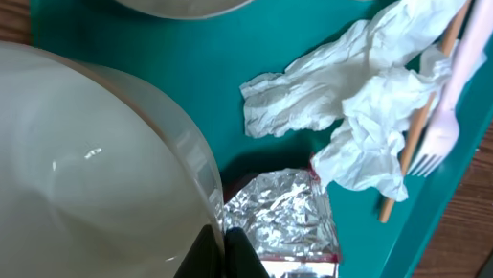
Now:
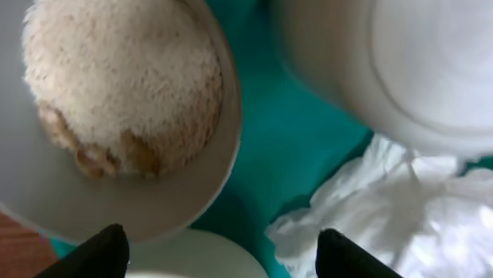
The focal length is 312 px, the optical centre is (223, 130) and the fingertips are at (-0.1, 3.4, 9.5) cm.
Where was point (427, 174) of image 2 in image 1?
[375, 63]
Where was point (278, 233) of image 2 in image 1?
[251, 89]
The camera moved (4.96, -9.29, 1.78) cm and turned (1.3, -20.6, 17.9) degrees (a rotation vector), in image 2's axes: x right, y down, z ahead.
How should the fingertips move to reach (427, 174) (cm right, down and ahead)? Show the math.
Match in image 1: (375, 63)
Lens distortion: small
Corrected for the turn = (375, 63) rotated by (-1.3, 20.6, -17.9) degrees = (508, -23)
Parallax in y = -23 − 174 = -197 px
Pixels from centre = -23 − 130 = -153 px
Depth = (focal length × move down − pixels from centre × move ahead) ÷ parallax = (312 × (-9.29) − (-153) × 1.78) ÷ (-197) = (-2898.48 − (-272.34)) ÷ (-197) = -2626.14 ÷ (-197) = 13.3 cm
Right of the camera = (x − centre x) × depth ÷ focal length = (427 − 223) × 13.3 ÷ 312 = 8.7 cm
Down from the camera = (y − centre y) × depth ÷ focal length = (174 − 130) × 13.3 ÷ 312 = 1.9 cm
Offset = (right, down, depth) − fingertips = (8.7, 1.9, 13.3) − (-0.1, 3.4, 9.5) = (8.8, -1.5, 3.8) cm
Between the fingers? no
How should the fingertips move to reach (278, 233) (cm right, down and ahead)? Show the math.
Match in image 1: (251, 89)
Lens distortion: small
Corrected for the turn = (251, 89) rotated by (-1.3, 20.6, -17.9) degrees = (356, 67)
Parallax in y = 67 − 233 = -166 px
Pixels from centre = 67 − 130 = -63 px
Depth = (focal length × move down − pixels from centre × move ahead) ÷ parallax = (312 × (-9.29) − (-63) × 1.78) ÷ (-166) = (-2898.48 − (-112.14)) ÷ (-166) = -2786.34 ÷ (-166) = 16.8 cm
Right of the camera = (x − centre x) × depth ÷ focal length = (278 − 223) × 16.8 ÷ 312 = 3.0 cm
Down from the camera = (y − centre y) × depth ÷ focal length = (233 − 130) × 16.8 ÷ 312 = 5.5 cm
Offset = (right, down, depth) − fingertips = (3.0, 5.5, 16.8) − (-0.1, 3.4, 9.5) = (3.1, 2.1, 7.3) cm
Between the fingers? no
